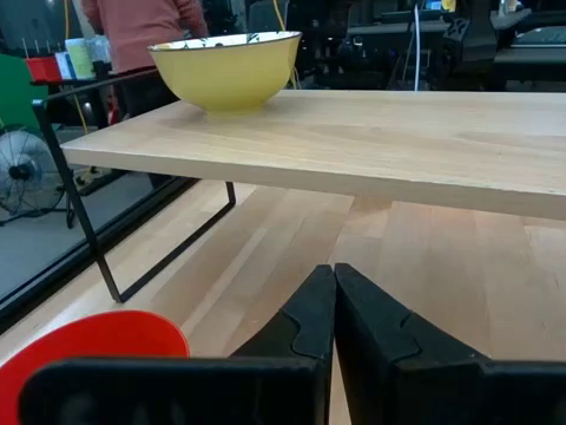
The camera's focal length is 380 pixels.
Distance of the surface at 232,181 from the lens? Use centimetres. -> approximately 21.8 centimetres
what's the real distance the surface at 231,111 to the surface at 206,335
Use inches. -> approximately 7.1 inches
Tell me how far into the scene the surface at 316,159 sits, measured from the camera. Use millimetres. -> approximately 209 millimetres
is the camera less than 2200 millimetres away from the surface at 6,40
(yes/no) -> no
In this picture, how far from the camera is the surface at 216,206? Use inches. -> approximately 20.2 inches
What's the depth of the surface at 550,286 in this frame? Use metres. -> approximately 0.322 metres
